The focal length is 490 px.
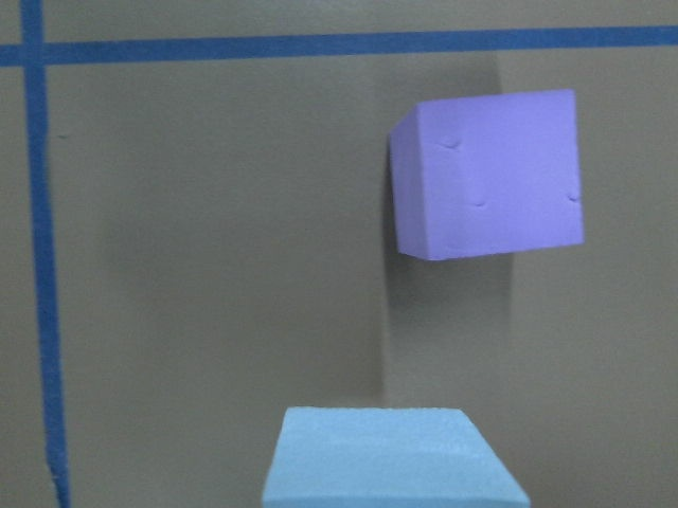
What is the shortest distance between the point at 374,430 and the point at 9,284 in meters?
0.186

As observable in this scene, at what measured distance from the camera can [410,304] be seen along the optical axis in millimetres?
245

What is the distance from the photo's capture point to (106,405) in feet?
0.771

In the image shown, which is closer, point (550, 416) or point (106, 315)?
point (106, 315)

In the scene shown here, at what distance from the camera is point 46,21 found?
8.78 inches

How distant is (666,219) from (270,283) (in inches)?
8.17

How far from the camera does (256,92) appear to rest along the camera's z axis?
0.233 meters

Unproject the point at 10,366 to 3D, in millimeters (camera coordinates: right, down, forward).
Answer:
(-156, 54, 230)

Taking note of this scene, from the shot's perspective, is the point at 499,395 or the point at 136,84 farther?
the point at 499,395

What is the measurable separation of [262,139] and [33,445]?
0.601ft

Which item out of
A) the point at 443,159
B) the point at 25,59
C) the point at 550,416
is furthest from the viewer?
the point at 550,416

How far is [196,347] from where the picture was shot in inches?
9.34

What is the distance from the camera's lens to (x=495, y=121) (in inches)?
7.18

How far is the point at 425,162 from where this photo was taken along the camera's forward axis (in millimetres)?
181

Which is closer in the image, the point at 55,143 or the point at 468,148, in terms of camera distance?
the point at 468,148

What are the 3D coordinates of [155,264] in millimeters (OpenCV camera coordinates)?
(-88, 6, 233)

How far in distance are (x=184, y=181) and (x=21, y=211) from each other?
0.076 m

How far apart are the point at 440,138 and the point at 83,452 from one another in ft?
0.721

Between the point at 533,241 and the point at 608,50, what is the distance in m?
0.131

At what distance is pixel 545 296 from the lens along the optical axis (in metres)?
0.251

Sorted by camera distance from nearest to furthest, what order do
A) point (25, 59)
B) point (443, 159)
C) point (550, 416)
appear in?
point (443, 159)
point (25, 59)
point (550, 416)

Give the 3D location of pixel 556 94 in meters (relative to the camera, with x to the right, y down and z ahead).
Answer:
(0.082, -0.059, 0.184)

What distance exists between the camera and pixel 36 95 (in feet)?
0.735
